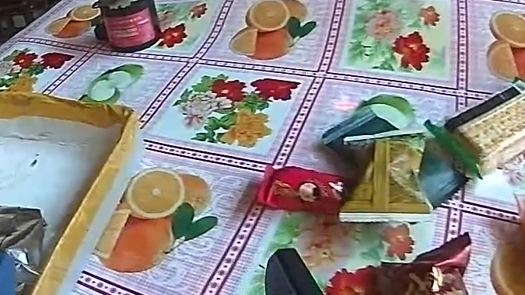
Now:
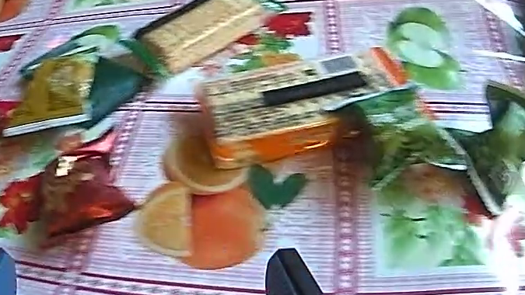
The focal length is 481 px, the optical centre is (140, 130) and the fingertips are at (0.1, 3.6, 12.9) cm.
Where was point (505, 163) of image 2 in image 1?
out of view
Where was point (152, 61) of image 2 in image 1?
[471, 159]
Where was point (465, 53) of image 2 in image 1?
out of view
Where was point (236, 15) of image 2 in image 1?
out of view
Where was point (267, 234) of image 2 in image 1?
out of view
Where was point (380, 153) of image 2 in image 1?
out of view
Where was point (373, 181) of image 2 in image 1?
out of view
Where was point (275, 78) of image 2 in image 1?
out of view
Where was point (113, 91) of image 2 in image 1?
[433, 183]
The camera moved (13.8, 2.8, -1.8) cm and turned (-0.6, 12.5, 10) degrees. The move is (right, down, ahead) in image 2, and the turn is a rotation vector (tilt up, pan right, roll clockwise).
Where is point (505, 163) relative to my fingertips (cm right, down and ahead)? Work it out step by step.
Match in image 1: out of view, so can't triangulate
Depth ≈ 17.0 cm
Right of the camera ≈ 16.4 cm
Down from the camera ≈ 1.5 cm
From the fingertips = (right, down, depth) - fingertips = (16.4, 1.5, 17.0) - (0.1, 3.6, 12.9) = (16.3, -2.1, 4.1) cm
Would the fingertips close on that exact spot? no
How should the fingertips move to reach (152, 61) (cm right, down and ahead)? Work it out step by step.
Match in image 1: (471, 159)
Lens distortion: too large to triangulate
Depth ≈ 30.5 cm
Right of the camera = (x - centre x) * depth / focal length = (152 - 140) * 30.5 / 481 = 0.8 cm
Down from the camera = (y - centre y) * depth / focal length = (61 - 130) * 30.5 / 481 = -4.4 cm
From the fingertips = (right, down, depth) - fingertips = (0.8, -4.4, 30.5) - (0.1, 3.6, 12.9) = (0.7, -8.0, 17.6) cm
Would the fingertips close on that exact spot? no
